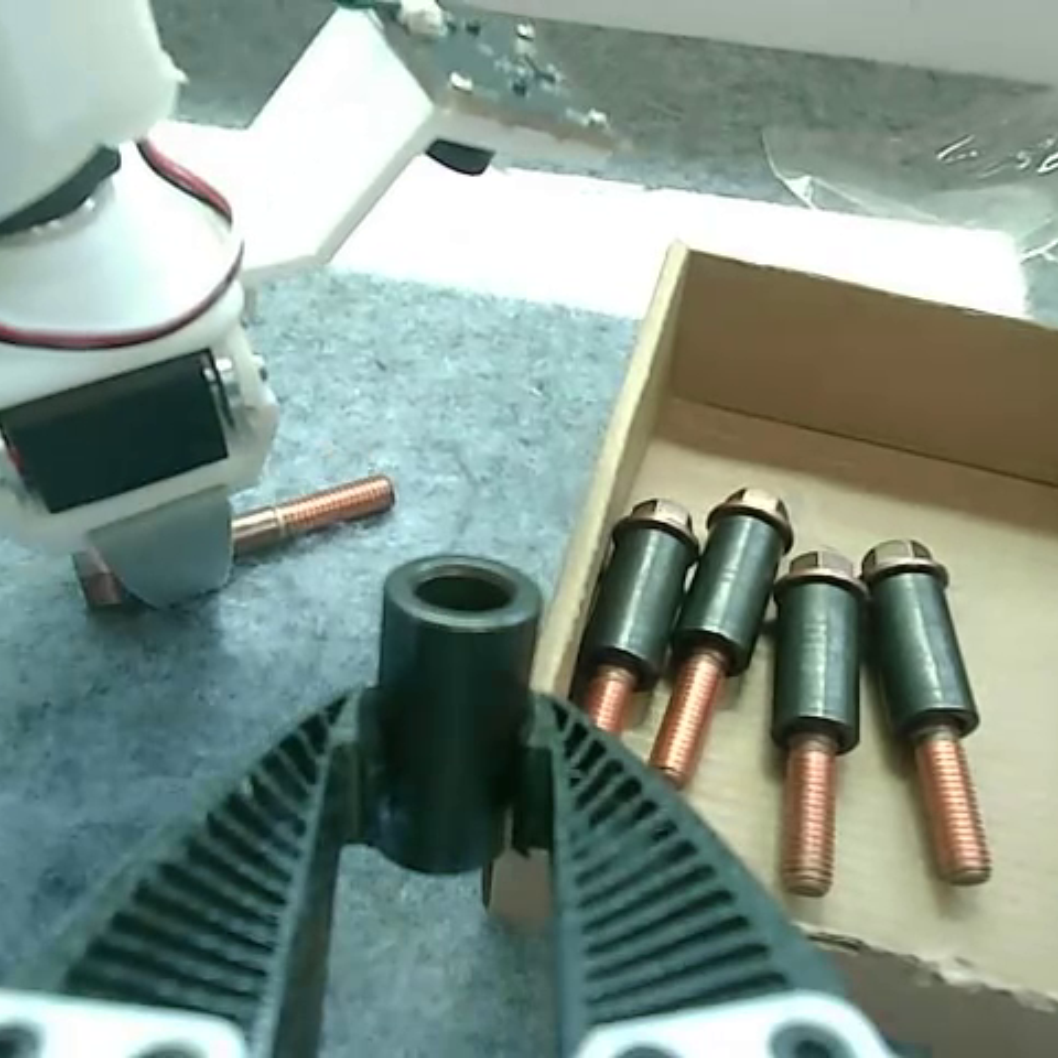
Hey, how wide's the black sleeve located at (457, 640)? I need it in metres. 0.02 metres
distance camera the black sleeve located at (457, 640)
I need it in metres. 0.11 metres
How long is the black sleeve located at (457, 640) physically? I need it in metres. 0.04 metres
i need the depth for the cardboard box located at (869, 364)
I need it in metres. 0.25 metres
